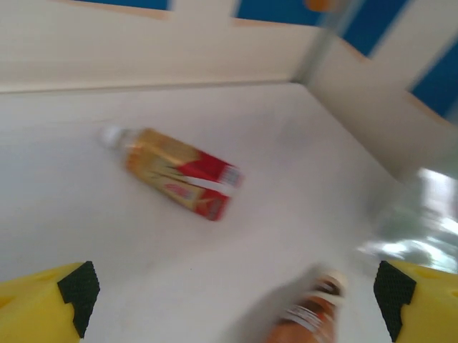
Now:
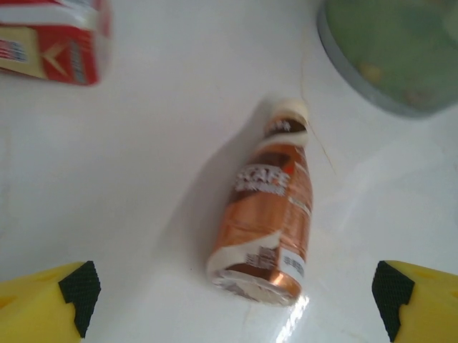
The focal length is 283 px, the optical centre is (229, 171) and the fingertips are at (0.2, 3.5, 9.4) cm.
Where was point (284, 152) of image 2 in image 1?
[320, 304]
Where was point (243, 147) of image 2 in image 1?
[293, 292]
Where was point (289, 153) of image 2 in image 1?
[324, 306]
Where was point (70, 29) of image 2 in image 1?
[219, 193]
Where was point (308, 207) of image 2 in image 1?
out of view
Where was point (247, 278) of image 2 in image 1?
out of view
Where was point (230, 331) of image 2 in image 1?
out of view
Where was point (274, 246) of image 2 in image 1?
out of view
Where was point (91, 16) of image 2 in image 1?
[232, 191]
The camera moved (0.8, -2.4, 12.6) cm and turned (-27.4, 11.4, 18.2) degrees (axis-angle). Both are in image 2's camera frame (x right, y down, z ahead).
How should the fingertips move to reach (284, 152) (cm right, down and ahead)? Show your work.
In image 1: (320, 304)
Lens distortion: small, but the shift is too small to rely on once the turn is undone
Depth: about 20.0 cm
Right of the camera = (x - centre x) * depth / focal length = (284 - 229) * 20.0 / 283 = 3.9 cm
Down from the camera = (y - centre y) * depth / focal length = (152 - 171) * 20.0 / 283 = -1.3 cm
From the fingertips = (right, down, depth) - fingertips = (3.9, -1.3, 20.0) - (0.2, 3.5, 9.4) = (3.7, -4.8, 10.6) cm
Is that point where the fingertips would close? no
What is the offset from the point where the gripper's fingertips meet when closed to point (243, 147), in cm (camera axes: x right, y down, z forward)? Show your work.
In image 1: (293, 292)
Lens distortion: small, but the shift is too small to rely on once the turn is undone
Depth: about 24.7 cm
Right of the camera = (x - centre x) * depth / focal length = (243 - 229) * 24.7 / 283 = 1.2 cm
Down from the camera = (y - centre y) * depth / focal length = (147 - 171) * 24.7 / 283 = -2.1 cm
From the fingertips = (right, down, depth) - fingertips = (1.2, -2.1, 24.7) - (0.2, 3.5, 9.4) = (1.0, -5.6, 15.3) cm
Is that point where the fingertips would close? no
